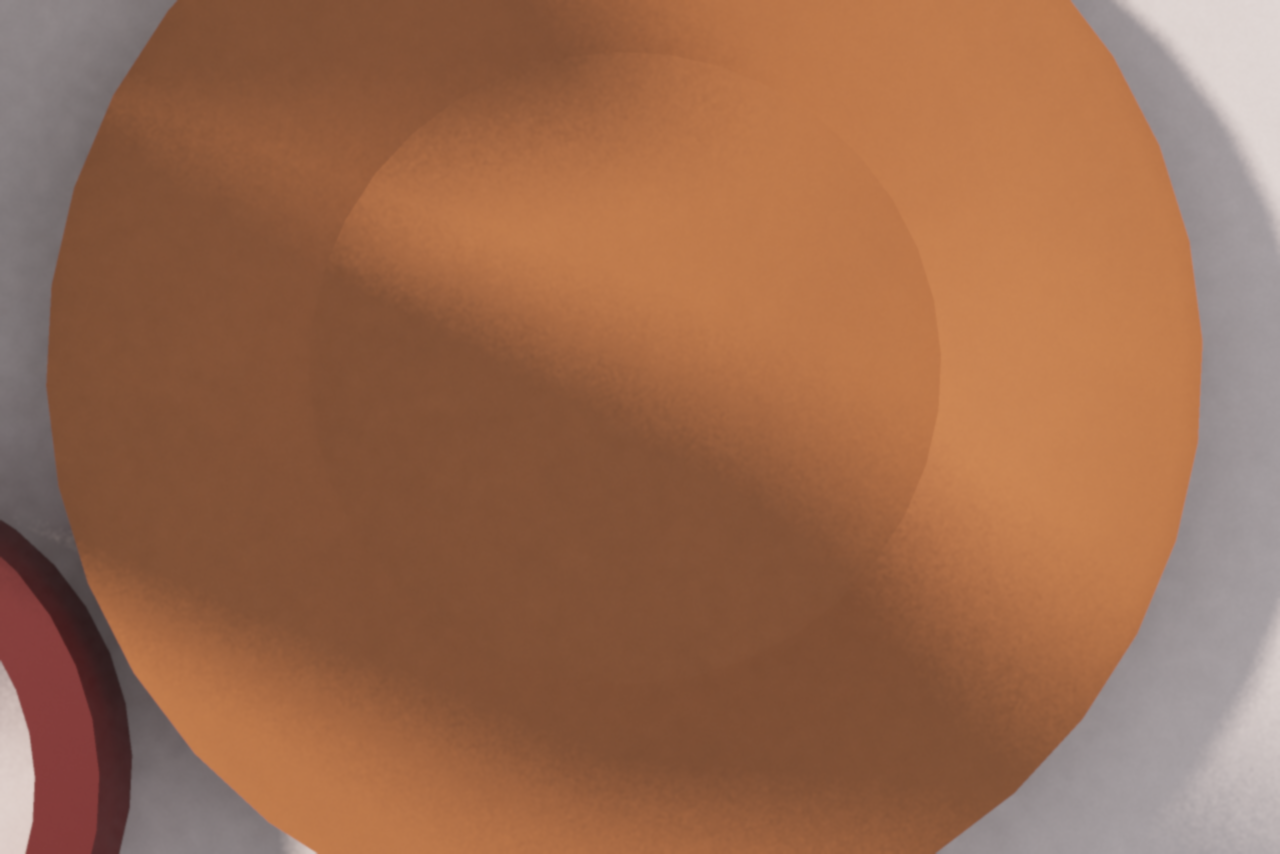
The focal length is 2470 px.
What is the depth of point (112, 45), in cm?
39.3
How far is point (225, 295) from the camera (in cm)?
38.2
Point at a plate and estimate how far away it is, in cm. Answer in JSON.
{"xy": [624, 411], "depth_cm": 38.8}
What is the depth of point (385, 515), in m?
0.388
